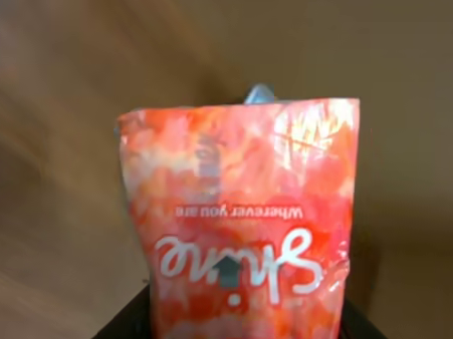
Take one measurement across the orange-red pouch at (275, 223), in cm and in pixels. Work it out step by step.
Real span: about 4.7 cm
Edges: (135, 223), (352, 223)
Span in the image = 352 - 135 = 217 px
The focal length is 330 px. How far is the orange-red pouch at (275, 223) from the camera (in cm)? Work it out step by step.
Depth = focal length * real span / span in the image = 330 * 4.7 / 217 = 7.1 cm
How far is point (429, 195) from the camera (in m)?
0.784
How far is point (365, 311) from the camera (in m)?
0.985
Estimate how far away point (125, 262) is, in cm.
47.6
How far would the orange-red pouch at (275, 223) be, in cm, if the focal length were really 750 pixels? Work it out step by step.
Depth = focal length * real span / span in the image = 750 * 4.7 / 217 = 16.2 cm
